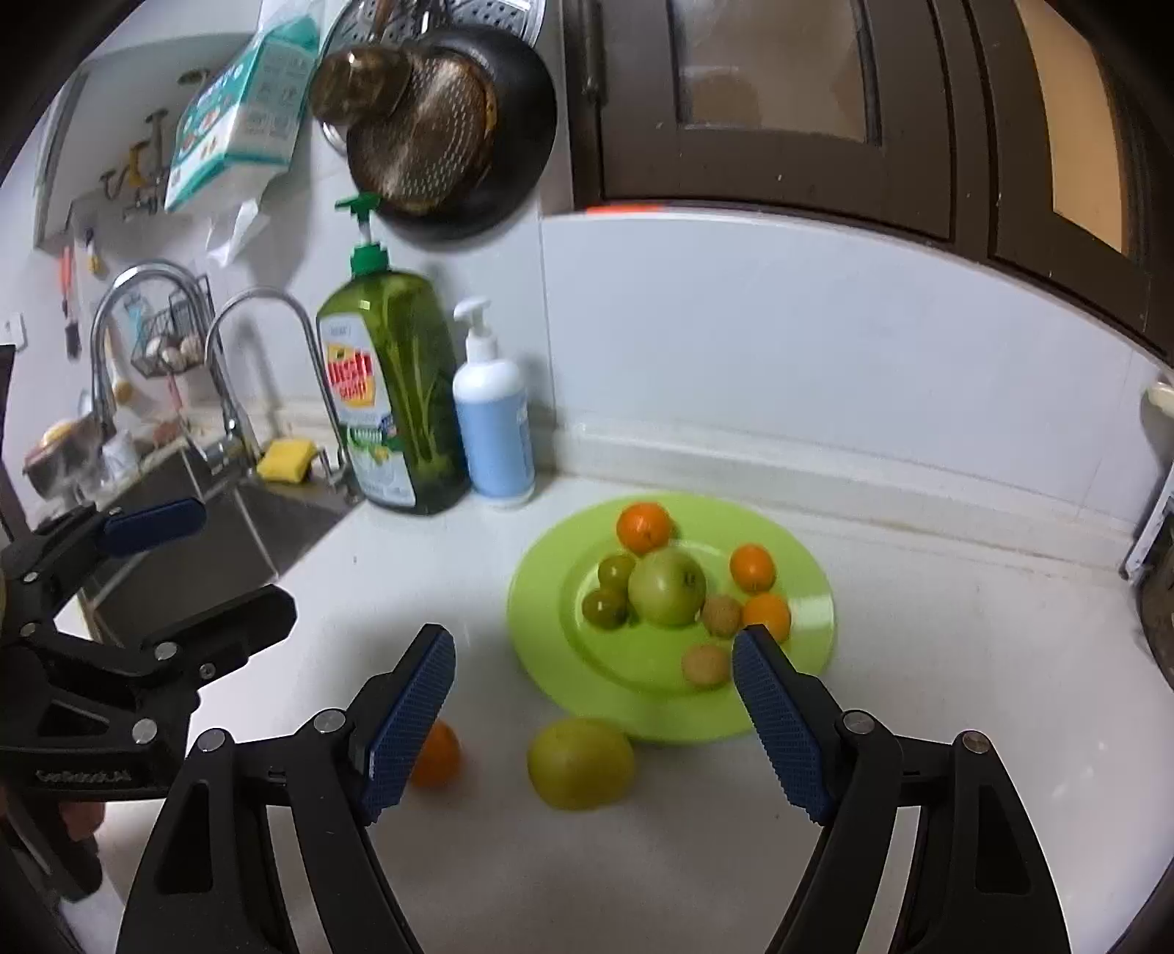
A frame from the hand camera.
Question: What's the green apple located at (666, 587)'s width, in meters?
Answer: 0.050

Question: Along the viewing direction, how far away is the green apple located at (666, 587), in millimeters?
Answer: 268

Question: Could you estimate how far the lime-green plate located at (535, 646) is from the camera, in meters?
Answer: 0.267

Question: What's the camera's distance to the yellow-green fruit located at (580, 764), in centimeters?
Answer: 17.6

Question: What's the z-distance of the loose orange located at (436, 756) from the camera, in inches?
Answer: 7.5

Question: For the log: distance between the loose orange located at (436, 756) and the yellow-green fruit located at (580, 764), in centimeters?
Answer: 7.5

